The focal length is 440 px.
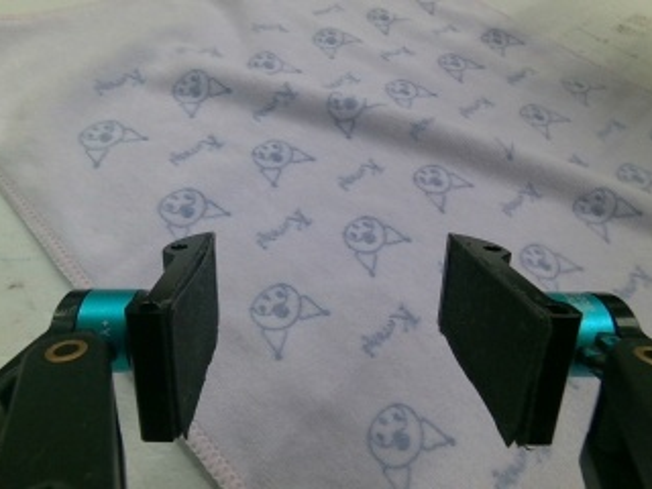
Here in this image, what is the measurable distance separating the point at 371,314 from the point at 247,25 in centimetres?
20.6

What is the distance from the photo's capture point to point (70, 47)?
0.23 metres

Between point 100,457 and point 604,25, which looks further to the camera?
point 604,25

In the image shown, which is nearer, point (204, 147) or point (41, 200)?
point (41, 200)

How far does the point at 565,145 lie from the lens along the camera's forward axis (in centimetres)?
26.3

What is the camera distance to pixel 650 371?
0.216 ft

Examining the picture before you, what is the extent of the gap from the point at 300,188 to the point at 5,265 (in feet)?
0.41

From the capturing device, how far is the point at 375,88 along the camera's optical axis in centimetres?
26.1

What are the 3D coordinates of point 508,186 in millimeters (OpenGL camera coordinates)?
(92, 29, -232)

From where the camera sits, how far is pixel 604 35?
35.7 cm

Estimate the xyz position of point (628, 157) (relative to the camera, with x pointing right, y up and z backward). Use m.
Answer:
(0.172, 0.049, -0.266)

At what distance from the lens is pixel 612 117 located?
289 mm

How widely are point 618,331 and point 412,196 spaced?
141 mm

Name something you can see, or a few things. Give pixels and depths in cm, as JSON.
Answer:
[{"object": "towel", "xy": [345, 184], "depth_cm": 21.2}]

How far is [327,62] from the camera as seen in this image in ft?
0.88

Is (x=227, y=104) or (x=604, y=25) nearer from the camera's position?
(x=227, y=104)

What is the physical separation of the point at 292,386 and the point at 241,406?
0.02 m

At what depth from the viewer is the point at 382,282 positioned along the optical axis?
0.18 meters
